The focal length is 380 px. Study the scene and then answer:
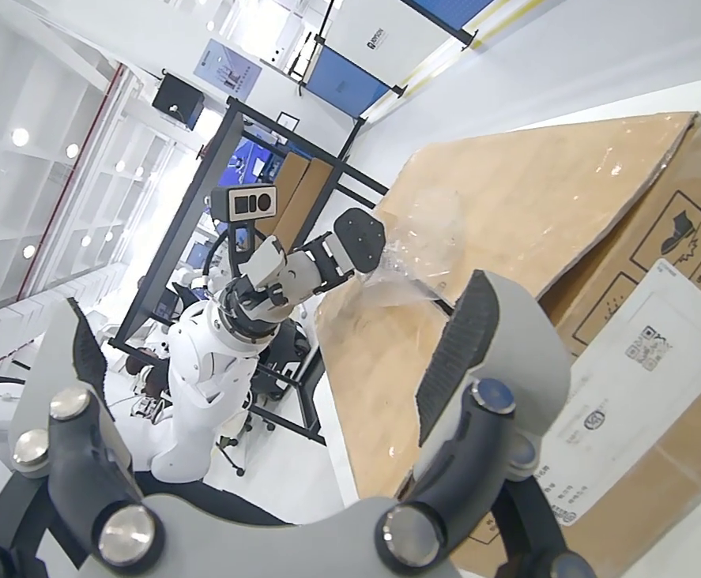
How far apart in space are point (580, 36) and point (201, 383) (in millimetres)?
2094

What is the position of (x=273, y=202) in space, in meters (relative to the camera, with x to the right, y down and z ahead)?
(-0.082, -0.082, 0.395)

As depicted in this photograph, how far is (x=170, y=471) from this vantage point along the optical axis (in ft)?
1.793

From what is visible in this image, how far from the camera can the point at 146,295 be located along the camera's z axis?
96.7 cm

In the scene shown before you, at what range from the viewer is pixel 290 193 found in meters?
1.014

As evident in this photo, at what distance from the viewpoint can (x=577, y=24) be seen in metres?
1.746

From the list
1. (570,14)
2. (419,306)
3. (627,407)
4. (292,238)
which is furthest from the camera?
(570,14)

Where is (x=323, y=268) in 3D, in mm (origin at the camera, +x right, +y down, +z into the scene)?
(-26, -11, 356)

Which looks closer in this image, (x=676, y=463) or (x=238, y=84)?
(x=676, y=463)

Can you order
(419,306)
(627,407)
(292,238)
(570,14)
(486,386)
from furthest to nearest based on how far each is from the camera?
(570,14) → (292,238) → (419,306) → (627,407) → (486,386)

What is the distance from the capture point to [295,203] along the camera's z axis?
3.325 feet

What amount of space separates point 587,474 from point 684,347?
8.5 cm

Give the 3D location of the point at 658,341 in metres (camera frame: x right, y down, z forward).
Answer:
(0.148, 0.027, 0.203)

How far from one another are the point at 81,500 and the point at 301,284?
28.8 centimetres

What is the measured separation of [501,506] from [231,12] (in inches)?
239.26

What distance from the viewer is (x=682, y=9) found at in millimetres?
1238

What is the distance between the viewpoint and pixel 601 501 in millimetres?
238

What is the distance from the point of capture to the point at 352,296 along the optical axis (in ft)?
1.315

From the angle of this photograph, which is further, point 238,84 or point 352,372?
point 238,84

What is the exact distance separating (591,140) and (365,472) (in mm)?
228

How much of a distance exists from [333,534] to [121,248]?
6.518m

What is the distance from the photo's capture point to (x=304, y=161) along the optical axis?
101.4 cm

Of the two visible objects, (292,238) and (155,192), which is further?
(155,192)
